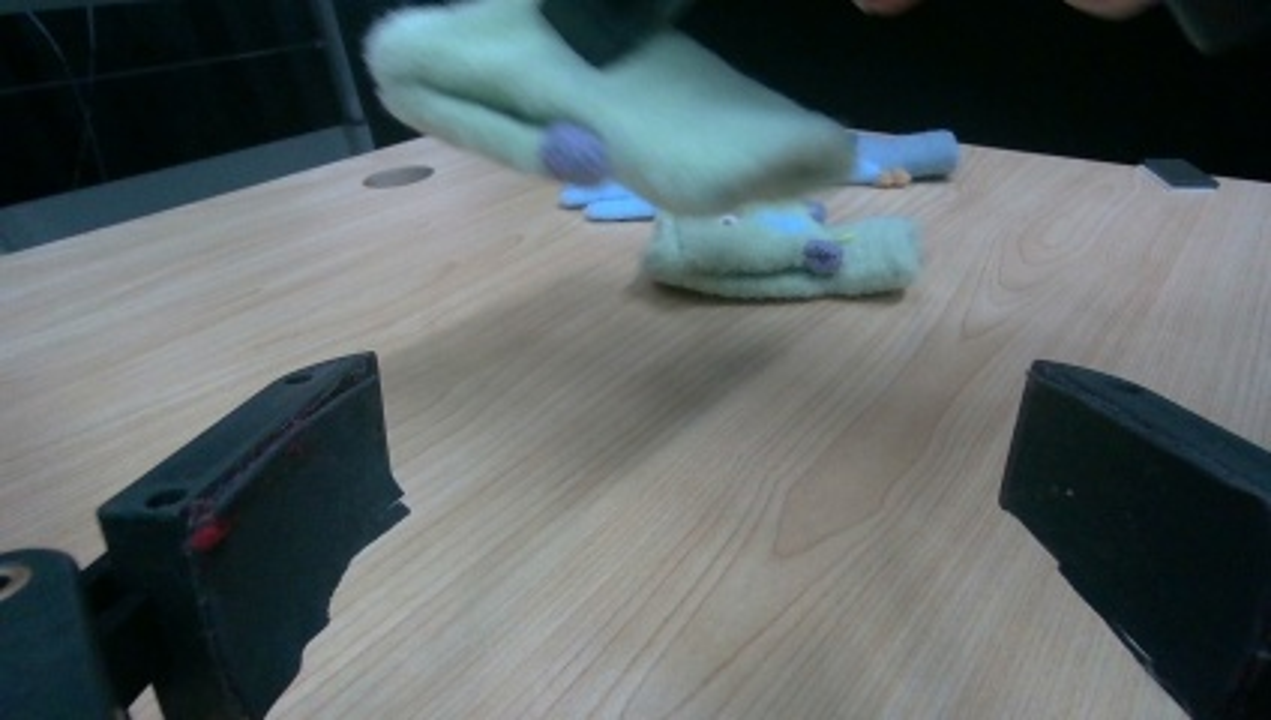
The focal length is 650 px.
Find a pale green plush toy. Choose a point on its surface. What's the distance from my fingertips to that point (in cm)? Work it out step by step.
Where the fingertips would meet: pixel (690, 403), depth ~ 11.4 cm
Pale green plush toy: pixel (765, 253), depth ~ 26.7 cm
Ahead = object depth - fingertip depth = 26.7 - 11.4 = 15.3 cm
Right of the fingertips ~ 4.4 cm
Down from the fingertips ~ -5.1 cm
Straight-line distance = sqrt(ahead**2 + right**2 + down**2) = sqrt(15.3**2 + 4.4**2 + (-5.1)**2) = 16.7 cm
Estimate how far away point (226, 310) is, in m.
0.304
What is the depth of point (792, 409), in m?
0.212
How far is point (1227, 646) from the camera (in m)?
0.062
